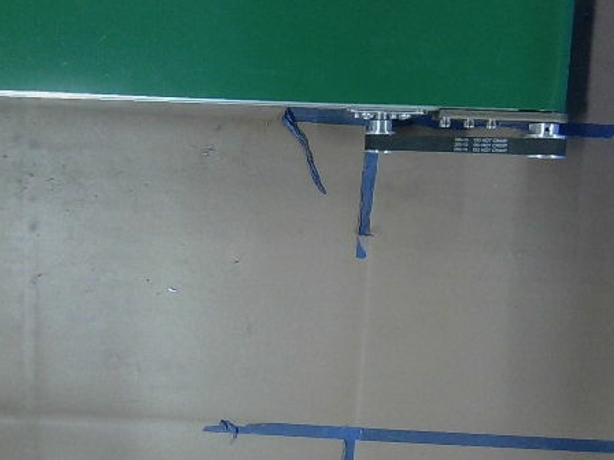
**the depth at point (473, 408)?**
approximately 48.3 centimetres

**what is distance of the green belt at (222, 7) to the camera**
approximately 38.8 centimetres

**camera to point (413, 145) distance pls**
approximately 41.1 centimetres

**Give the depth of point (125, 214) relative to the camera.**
approximately 47.2 centimetres

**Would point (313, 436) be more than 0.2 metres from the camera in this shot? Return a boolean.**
true

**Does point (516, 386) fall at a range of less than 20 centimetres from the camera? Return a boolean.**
false

